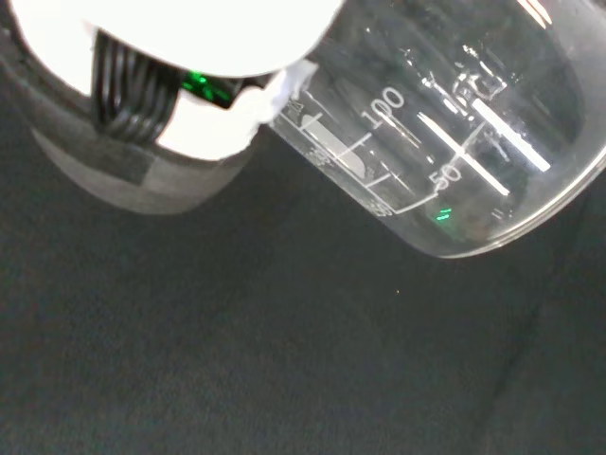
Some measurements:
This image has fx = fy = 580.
Query: Of the spot at pixel (493,397) and the spot at pixel (139,378), is the latter farther from the camera?
Result: No.
Query: What is the distance between the camera and the spot at pixel (112,324)? (in metres) Number only.
Result: 0.257
Query: Report the depth value at the spot at pixel (399,375). (in metres) Number only.
Result: 0.303
Query: From this vantage point, how far off is the spot at pixel (403,340)? (in metres) Number only.
Result: 0.303
Query: Q: distance between the spot at pixel (139,378) and the spot at pixel (493,397)? (in metres) Number only.
Result: 0.189
Query: what depth is the spot at pixel (165,336) at
(in metres) Number only.
Result: 0.265
